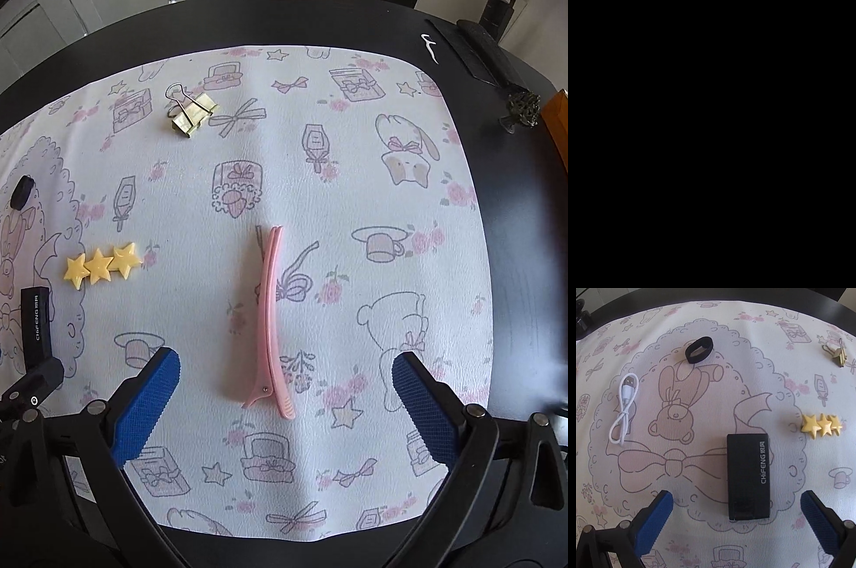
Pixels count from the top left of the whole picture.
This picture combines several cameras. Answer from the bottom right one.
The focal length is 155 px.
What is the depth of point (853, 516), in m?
0.125
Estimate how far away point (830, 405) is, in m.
0.140
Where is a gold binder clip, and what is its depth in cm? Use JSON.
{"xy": [839, 356], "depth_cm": 14.0}
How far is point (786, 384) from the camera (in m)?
0.139
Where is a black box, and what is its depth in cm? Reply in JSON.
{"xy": [749, 474], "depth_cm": 11.2}
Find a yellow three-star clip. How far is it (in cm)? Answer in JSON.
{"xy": [821, 426], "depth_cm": 12.7}
